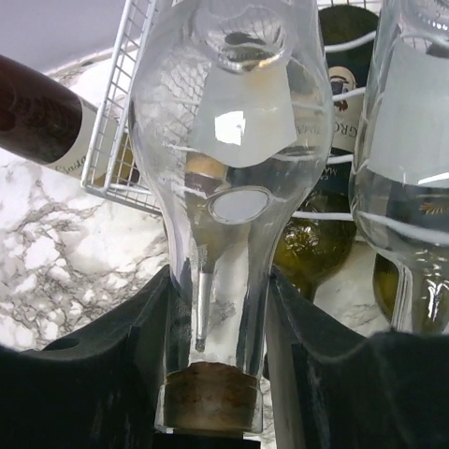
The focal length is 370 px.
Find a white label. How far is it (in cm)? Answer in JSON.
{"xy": [245, 116], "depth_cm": 10.7}
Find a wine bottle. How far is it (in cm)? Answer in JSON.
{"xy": [4, 100], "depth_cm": 26.9}
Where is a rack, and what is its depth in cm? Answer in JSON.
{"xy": [122, 189], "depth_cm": 28.0}
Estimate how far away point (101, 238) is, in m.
0.427
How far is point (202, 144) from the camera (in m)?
0.109
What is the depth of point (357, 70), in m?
0.269
